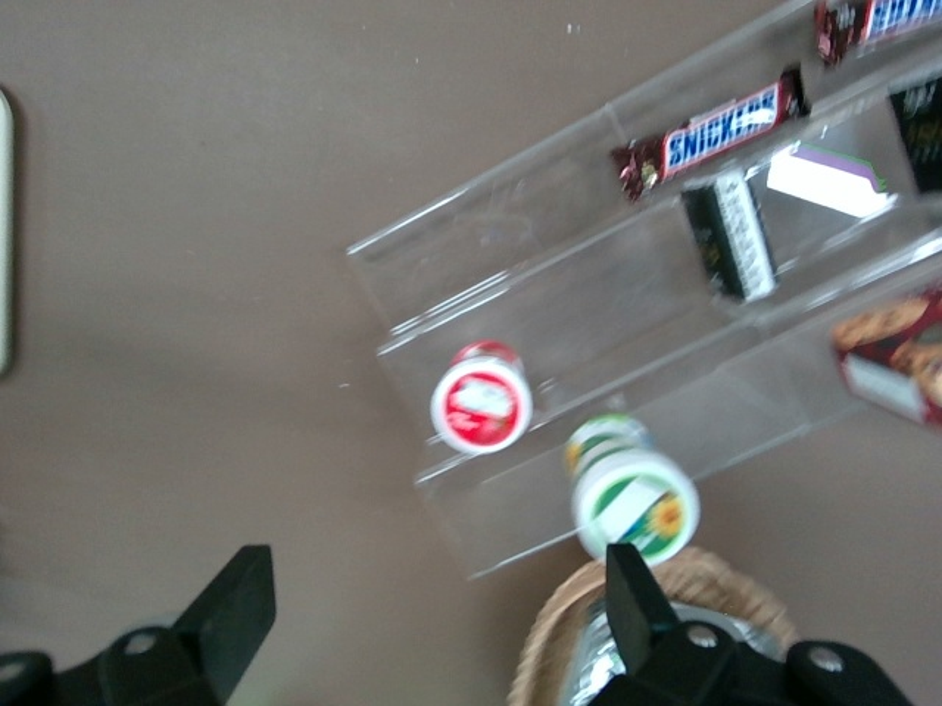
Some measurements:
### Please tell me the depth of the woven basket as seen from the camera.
0.483 m

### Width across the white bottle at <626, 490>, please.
0.057 m

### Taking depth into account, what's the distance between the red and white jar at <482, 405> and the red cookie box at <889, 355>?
0.209 m

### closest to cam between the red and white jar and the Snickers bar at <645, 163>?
The red and white jar

